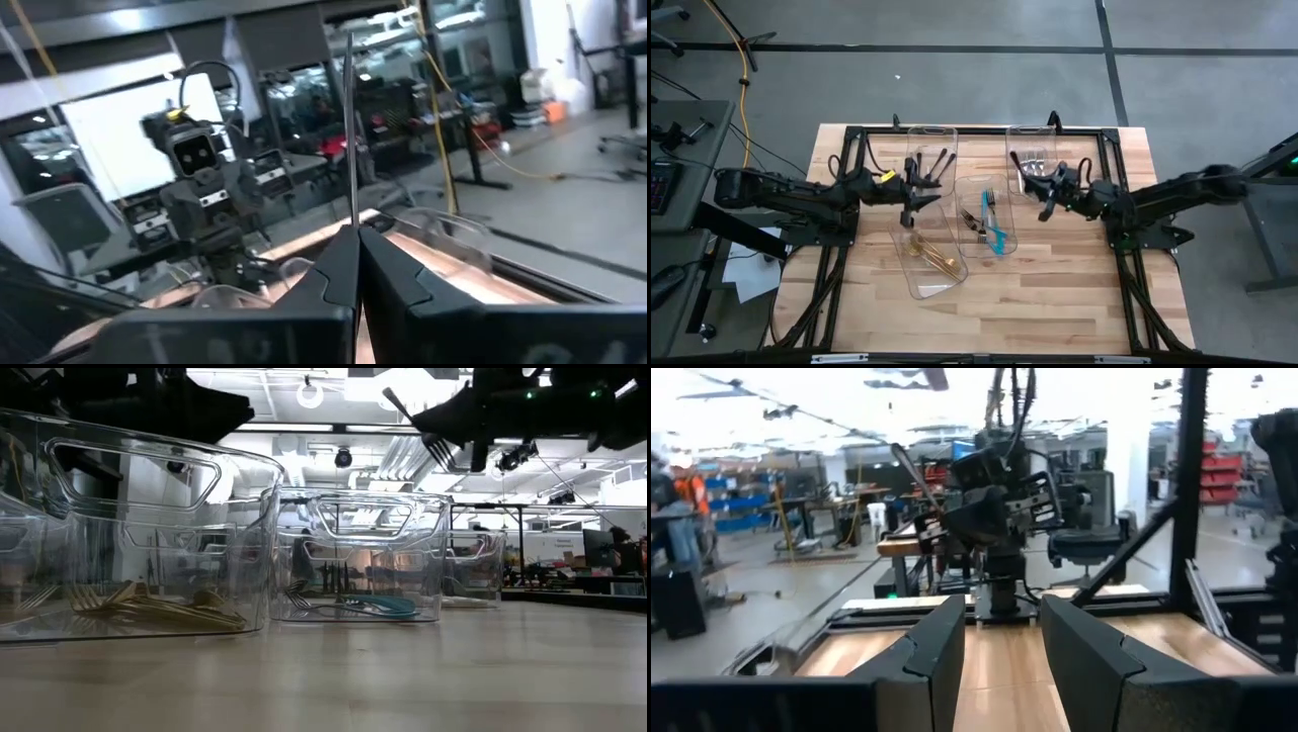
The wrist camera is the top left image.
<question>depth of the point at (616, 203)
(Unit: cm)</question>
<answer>Somewhere near 227.7 centimetres.</answer>
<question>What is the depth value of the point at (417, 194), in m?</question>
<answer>Close to 3.462 metres.</answer>
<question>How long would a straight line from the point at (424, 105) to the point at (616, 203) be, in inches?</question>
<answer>I'd say 59.3 inches.</answer>
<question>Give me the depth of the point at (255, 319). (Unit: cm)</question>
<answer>The camera is 3.4 centimetres from the point at (255, 319).</answer>
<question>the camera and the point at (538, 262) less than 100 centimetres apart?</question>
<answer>no</answer>
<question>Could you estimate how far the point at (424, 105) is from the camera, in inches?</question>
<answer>The point at (424, 105) sits about 103.6 inches away.</answer>
